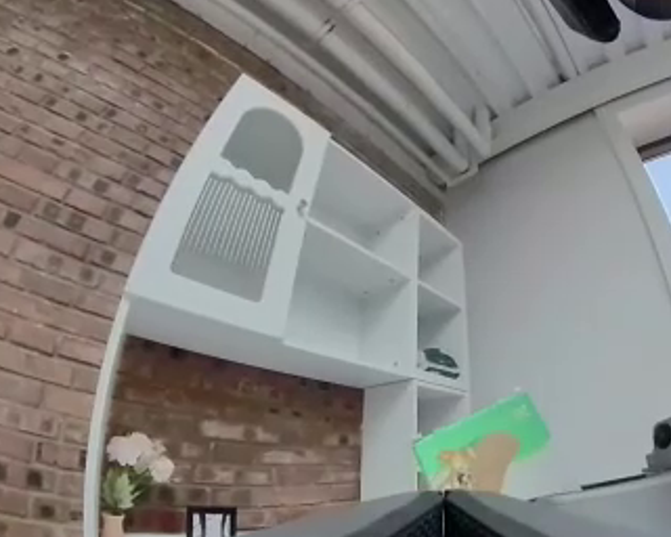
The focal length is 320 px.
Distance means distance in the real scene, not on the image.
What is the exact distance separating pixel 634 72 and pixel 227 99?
2021 millimetres

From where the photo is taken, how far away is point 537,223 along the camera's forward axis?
139.4 cm

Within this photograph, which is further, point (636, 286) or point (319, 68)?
point (319, 68)

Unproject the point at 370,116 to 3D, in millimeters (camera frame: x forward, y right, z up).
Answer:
(1673, 149, 814)

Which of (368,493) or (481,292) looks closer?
(368,493)

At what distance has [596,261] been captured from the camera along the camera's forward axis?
106.2cm

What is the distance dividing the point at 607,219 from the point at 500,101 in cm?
112.3

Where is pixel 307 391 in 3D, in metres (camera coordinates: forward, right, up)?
(1.031, -0.108, -0.401)

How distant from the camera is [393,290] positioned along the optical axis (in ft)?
3.635

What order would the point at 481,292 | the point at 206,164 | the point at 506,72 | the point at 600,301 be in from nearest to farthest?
the point at 206,164, the point at 600,301, the point at 481,292, the point at 506,72

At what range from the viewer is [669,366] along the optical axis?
2.156 feet

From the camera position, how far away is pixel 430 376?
93.8 centimetres

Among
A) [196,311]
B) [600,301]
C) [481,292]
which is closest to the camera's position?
[196,311]

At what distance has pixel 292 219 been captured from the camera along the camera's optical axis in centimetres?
83.2

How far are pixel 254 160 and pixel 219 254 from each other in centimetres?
28.5

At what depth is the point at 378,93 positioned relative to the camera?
4.967 ft

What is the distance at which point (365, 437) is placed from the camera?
0.956 m

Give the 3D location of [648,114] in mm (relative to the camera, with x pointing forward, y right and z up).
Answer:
(1155, 1618, 987)

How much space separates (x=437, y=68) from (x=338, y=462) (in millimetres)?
2095

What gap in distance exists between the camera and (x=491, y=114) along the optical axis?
1.895 metres

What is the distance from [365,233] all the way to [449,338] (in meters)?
0.562

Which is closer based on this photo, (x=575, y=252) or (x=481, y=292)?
(x=575, y=252)

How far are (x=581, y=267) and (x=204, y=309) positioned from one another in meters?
1.395
